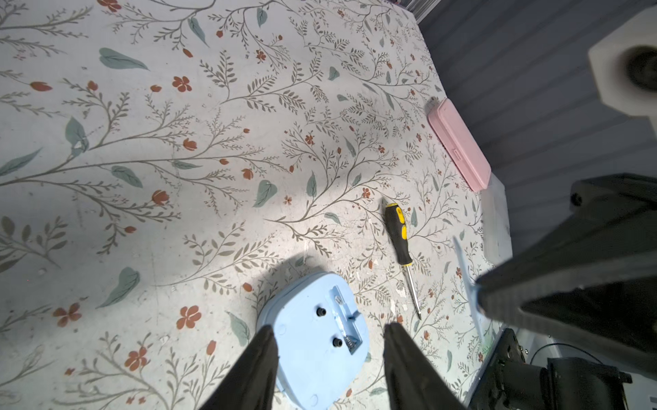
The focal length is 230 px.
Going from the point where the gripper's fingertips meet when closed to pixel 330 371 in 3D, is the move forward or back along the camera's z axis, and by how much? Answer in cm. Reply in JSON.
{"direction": "forward", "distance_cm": 9.6}

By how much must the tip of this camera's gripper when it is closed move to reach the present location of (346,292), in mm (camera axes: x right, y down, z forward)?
(18, 28, 125)

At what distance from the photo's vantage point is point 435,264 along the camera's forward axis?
37.4cm

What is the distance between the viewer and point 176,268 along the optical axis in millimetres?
182

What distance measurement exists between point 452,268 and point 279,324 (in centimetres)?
33.7

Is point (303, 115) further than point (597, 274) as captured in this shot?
Yes

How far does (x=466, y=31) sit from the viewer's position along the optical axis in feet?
1.851

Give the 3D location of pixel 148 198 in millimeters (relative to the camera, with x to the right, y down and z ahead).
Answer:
(-143, -5, 184)

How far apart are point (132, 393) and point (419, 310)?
30.8cm

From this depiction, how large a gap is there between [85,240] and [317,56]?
331mm

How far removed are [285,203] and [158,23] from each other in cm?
20.5

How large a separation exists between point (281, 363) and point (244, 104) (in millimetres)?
237

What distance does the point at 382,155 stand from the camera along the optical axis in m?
0.371

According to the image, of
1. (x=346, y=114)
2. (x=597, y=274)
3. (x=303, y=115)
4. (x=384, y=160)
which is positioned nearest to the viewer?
(x=597, y=274)

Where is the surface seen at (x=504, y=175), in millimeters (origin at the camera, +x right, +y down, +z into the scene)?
(440, -70, 571)

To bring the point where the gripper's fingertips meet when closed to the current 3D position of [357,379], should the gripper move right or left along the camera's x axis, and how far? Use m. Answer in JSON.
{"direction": "right", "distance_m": 0.032}

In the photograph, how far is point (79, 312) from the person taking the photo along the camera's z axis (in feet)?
0.486

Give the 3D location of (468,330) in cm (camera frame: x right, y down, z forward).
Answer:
(23.3, 19.4, 37.8)

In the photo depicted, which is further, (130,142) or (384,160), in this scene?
(384,160)

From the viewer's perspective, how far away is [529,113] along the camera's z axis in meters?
0.510

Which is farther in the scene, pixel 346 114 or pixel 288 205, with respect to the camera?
pixel 346 114

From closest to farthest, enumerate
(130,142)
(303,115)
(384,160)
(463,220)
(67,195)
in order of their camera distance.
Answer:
1. (67,195)
2. (130,142)
3. (303,115)
4. (384,160)
5. (463,220)

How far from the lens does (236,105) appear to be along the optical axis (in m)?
0.248

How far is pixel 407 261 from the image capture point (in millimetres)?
316

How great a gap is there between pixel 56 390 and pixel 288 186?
0.209 metres

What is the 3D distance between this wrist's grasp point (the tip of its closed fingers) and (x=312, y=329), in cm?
10.8

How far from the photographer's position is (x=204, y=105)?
22.9cm
